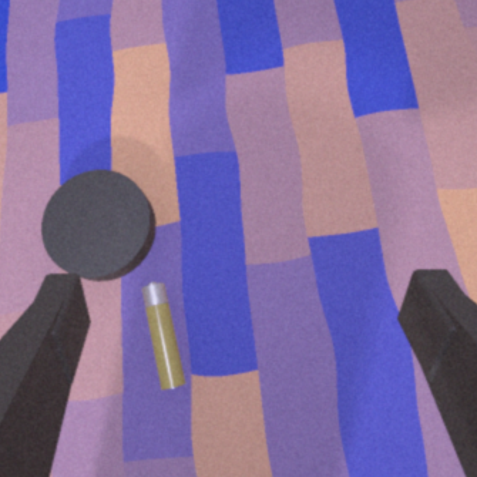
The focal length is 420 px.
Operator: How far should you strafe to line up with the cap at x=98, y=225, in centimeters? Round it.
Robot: 6 centimeters to the left
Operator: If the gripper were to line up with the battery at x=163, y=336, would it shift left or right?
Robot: Left
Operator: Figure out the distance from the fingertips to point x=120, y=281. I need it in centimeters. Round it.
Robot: 9 centimeters
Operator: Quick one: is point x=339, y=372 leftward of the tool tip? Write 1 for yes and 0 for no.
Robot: 0
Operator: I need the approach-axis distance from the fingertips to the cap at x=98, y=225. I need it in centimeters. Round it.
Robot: 7 centimeters
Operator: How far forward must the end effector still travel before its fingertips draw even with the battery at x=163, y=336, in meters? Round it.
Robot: 0.03 meters
